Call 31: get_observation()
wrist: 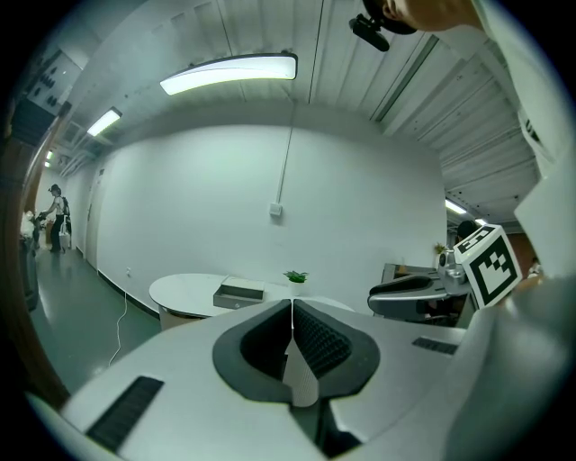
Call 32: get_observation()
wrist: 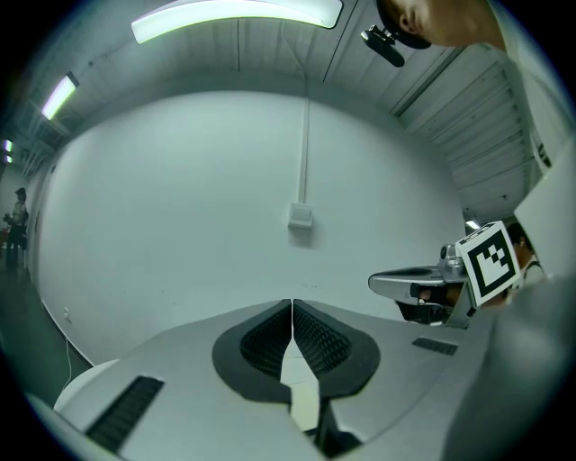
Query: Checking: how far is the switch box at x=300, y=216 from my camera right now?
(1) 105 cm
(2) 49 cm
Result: (2)
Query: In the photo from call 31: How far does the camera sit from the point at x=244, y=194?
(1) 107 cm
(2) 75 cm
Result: (1)
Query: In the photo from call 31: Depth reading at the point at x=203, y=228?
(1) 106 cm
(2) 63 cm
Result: (1)
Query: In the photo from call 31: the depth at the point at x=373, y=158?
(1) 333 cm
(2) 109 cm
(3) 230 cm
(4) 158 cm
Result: (2)
